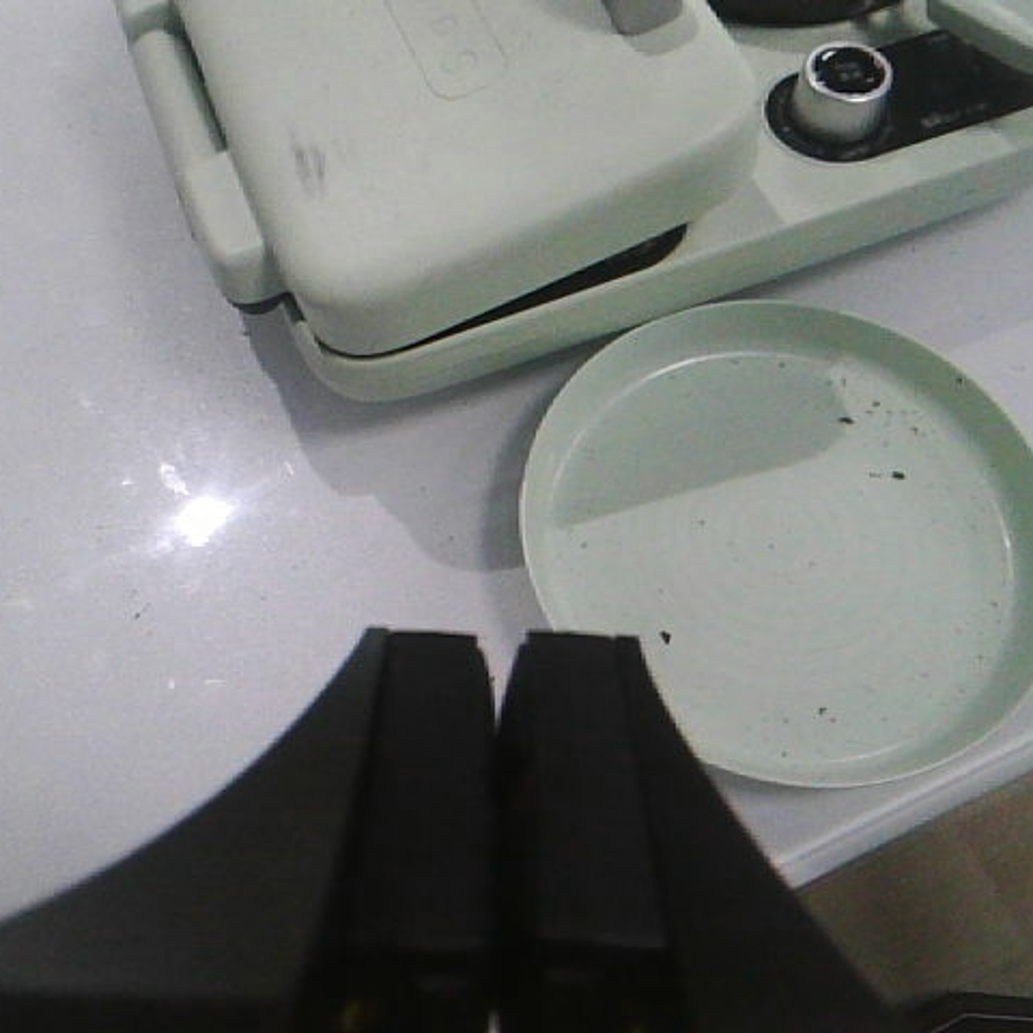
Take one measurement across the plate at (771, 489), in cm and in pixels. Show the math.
Real span ≈ 18.6 cm
Opposite edges: (597, 355), (1004, 716)
Span in the image = √((1004 - 597)² + (716 - 355)²) = 544 px
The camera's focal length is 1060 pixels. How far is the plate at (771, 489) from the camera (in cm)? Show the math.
Distance from the camera = focal length · real span / span in the image = 1060 · 18.6 / 544 = 36.2 cm
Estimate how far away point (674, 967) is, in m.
0.071
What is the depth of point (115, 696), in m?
0.365
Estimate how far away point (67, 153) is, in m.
0.489
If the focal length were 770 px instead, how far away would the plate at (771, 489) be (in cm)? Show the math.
Distance from the camera = focal length · real span / span in the image = 770 · 18.6 / 544 = 26.3 cm
